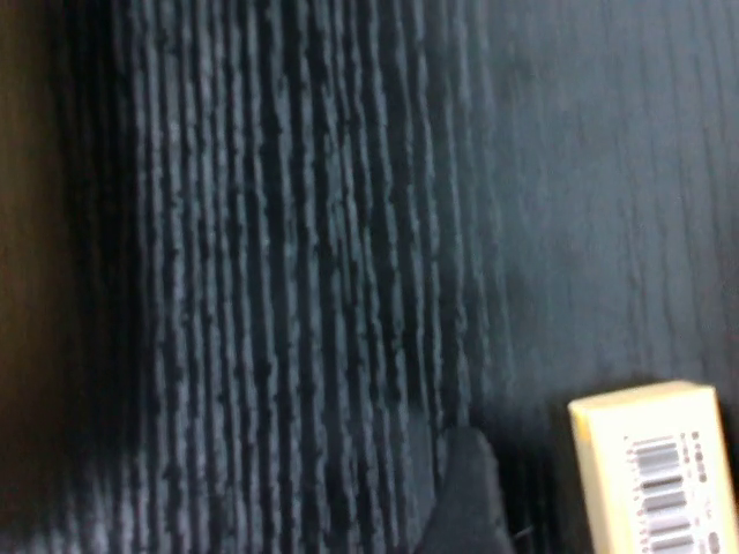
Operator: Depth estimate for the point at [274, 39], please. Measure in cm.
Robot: The camera is 12.3 cm from the point at [274, 39].
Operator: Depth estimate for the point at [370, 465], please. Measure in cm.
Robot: The camera is 12.5 cm from the point at [370, 465].
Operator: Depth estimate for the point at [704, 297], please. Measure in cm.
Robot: The camera is 13.1 cm from the point at [704, 297].
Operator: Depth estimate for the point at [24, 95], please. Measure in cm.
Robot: The camera is 11.9 cm from the point at [24, 95].
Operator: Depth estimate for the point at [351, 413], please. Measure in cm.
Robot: The camera is 12.4 cm from the point at [351, 413].
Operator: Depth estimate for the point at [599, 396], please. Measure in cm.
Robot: The camera is 12.8 cm from the point at [599, 396].
